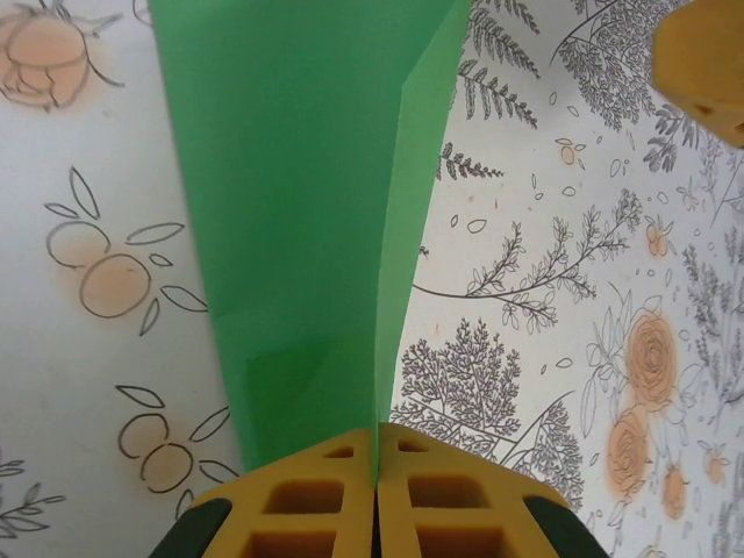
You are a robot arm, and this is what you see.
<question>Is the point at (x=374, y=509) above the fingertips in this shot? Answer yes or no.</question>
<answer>no</answer>
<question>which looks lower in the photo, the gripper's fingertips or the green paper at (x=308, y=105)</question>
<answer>the gripper's fingertips</answer>
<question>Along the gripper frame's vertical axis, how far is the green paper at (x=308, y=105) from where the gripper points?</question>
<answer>62 millimeters up</answer>
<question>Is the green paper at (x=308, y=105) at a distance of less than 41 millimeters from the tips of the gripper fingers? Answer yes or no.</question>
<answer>no</answer>
